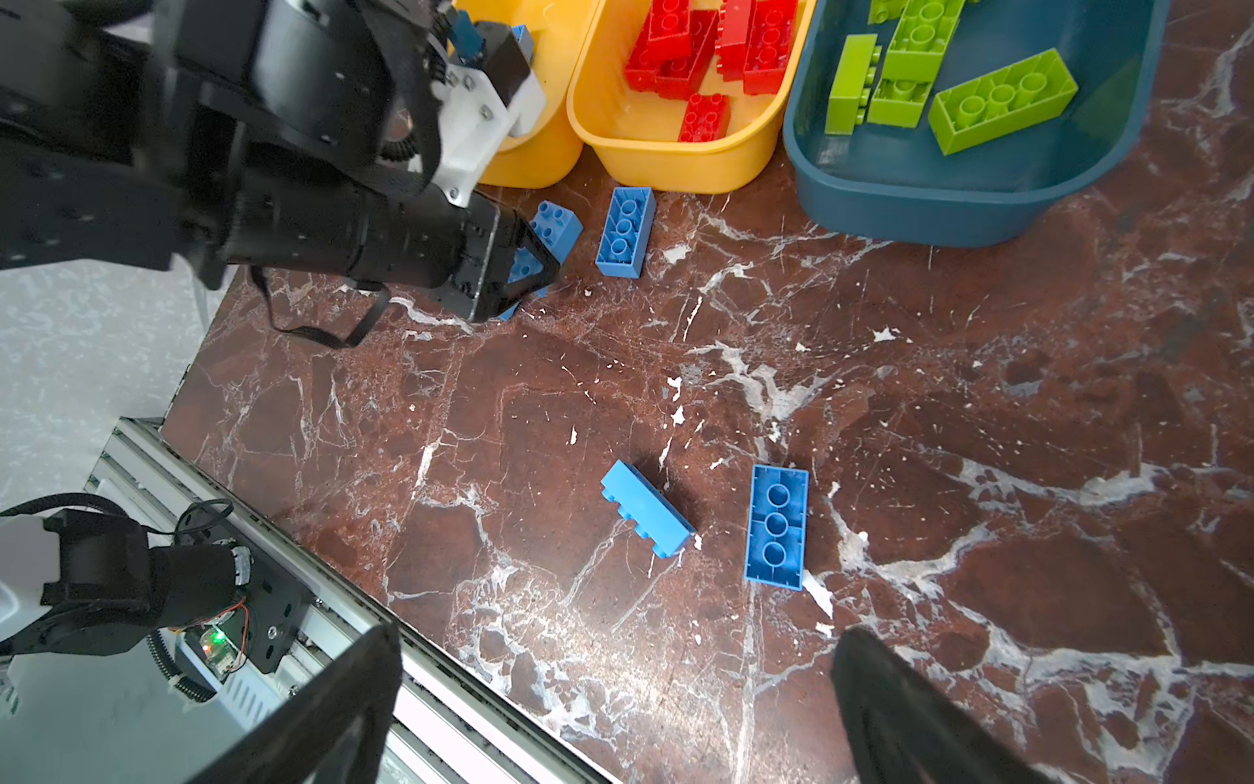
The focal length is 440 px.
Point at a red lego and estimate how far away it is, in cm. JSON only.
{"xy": [707, 115], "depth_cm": 33.9}
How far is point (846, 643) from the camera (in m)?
0.089
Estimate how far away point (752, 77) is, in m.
0.339
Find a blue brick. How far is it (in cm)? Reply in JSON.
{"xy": [629, 491], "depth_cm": 28.7}
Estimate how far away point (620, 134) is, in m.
0.390
